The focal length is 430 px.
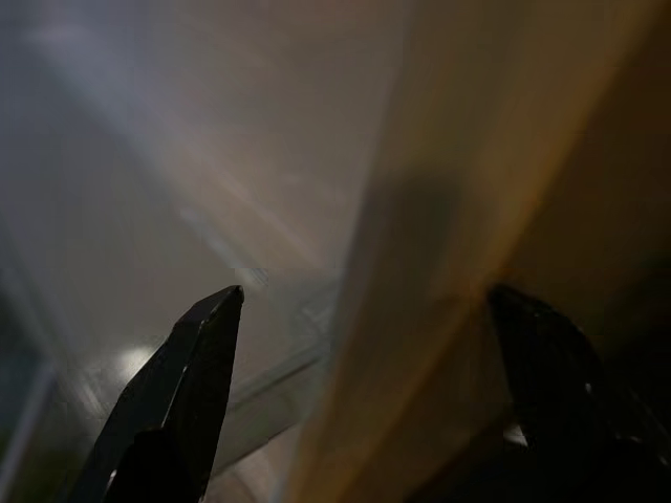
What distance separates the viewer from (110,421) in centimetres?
6.8

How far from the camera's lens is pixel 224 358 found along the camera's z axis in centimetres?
9.3

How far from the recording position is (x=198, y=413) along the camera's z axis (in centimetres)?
7.6

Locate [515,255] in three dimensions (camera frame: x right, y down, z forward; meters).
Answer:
(0.036, 0.002, 0.092)

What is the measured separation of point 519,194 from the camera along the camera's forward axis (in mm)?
87

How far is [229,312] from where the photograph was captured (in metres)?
0.096

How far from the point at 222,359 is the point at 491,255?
63mm

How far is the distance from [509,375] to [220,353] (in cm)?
6.4

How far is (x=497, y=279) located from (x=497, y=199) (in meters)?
0.018

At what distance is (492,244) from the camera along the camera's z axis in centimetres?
9.3

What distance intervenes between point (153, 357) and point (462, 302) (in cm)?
6.9

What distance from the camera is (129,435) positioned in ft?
0.208

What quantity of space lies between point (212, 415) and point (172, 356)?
1.7 cm

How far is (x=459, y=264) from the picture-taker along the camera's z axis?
3.88 inches

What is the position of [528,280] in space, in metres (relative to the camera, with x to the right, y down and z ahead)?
(0.040, 0.008, 0.093)

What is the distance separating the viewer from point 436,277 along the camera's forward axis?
10.4cm

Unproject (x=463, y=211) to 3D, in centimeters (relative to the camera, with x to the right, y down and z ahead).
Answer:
(2.6, -0.7, 9.4)
